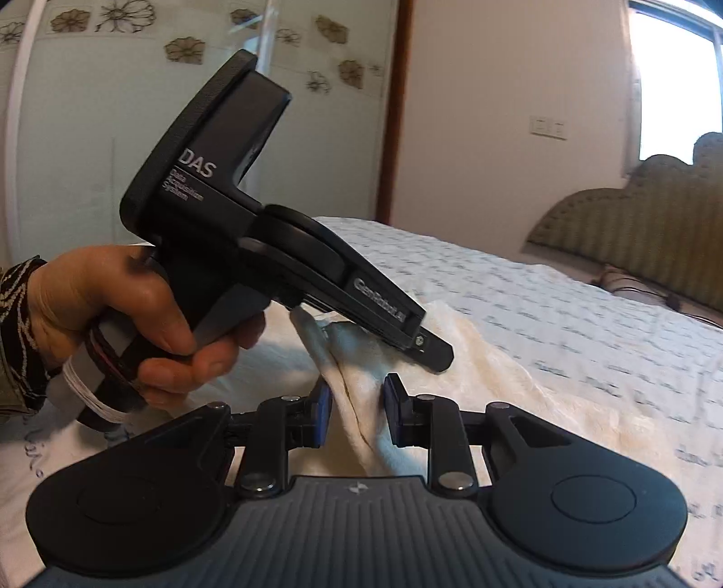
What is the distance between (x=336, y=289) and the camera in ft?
0.400

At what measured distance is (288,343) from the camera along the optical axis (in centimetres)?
28.1

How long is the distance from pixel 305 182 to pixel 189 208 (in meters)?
1.246

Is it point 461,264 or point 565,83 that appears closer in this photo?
point 461,264

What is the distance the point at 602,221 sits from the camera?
1.096m

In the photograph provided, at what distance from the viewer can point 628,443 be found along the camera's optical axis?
186mm

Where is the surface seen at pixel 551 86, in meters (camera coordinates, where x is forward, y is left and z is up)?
(1.092, -0.860, 0.965)

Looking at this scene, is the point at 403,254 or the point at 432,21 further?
the point at 432,21

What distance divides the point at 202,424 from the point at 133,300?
0.230ft

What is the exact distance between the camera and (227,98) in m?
0.109

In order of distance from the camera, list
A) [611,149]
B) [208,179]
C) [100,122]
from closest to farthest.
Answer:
[208,179], [100,122], [611,149]

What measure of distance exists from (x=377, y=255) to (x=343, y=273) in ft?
1.600

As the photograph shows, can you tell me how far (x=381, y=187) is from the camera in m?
1.681

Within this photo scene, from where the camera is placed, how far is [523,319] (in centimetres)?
40.7

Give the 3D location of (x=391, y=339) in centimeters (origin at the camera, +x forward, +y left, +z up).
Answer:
(14.4, -1.4, -1.5)

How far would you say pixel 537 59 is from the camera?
1.076 meters

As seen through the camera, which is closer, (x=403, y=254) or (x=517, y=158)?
(x=403, y=254)

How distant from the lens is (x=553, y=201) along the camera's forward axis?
4.070ft

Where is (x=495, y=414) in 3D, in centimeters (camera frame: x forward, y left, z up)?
(8.3, -3.7, -3.0)

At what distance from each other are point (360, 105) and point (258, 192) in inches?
27.13

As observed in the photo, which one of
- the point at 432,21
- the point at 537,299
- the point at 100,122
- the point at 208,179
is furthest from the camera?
the point at 432,21

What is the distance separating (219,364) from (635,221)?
4.948 feet

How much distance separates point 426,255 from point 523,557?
2.067 ft
